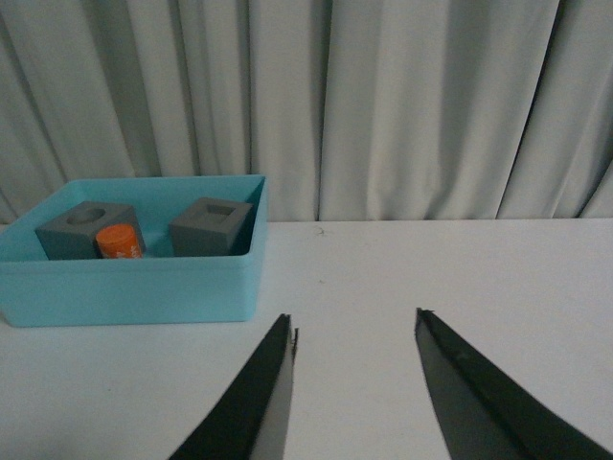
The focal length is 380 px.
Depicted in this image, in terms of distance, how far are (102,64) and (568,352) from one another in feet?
2.365

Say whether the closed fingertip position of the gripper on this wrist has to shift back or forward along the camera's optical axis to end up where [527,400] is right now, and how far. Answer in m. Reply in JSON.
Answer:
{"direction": "back", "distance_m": 0.033}

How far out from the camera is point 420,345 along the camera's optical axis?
0.315 ft

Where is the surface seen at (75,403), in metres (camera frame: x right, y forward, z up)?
(-0.233, 0.379, -0.170)

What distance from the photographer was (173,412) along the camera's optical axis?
1.217 ft

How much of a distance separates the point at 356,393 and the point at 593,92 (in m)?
0.553

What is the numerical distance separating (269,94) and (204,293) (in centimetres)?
30.4

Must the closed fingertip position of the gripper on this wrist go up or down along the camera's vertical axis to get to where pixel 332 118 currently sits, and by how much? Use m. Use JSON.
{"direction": "up", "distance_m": 0.199}

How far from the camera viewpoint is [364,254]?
1.990 ft

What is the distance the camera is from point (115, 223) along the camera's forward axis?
0.535 m

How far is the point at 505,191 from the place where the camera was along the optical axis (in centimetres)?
67.5

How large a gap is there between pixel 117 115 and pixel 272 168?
0.840 feet

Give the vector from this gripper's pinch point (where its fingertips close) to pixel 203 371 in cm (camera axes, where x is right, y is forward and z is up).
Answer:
(-12.0, 31.3, -12.6)

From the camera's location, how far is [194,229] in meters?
0.505

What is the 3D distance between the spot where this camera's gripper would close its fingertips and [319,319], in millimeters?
391

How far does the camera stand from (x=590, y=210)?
0.686 metres

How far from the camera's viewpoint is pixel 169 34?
1.702ft

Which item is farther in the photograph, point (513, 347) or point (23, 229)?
point (23, 229)

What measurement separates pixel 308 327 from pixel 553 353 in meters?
0.283

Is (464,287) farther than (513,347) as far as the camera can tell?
Yes

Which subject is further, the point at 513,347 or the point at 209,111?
the point at 209,111

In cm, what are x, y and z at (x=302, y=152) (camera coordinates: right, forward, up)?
(-0.8, 62.4, 13.4)

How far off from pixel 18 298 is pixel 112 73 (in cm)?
34.3

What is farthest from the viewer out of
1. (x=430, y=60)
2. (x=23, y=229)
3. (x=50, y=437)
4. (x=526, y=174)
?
(x=526, y=174)

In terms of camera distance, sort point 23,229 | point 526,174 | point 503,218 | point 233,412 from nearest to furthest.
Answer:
point 233,412
point 23,229
point 526,174
point 503,218

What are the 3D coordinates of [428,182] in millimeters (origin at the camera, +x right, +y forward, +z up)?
(215, 673, 92)

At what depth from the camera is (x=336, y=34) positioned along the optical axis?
51.4cm
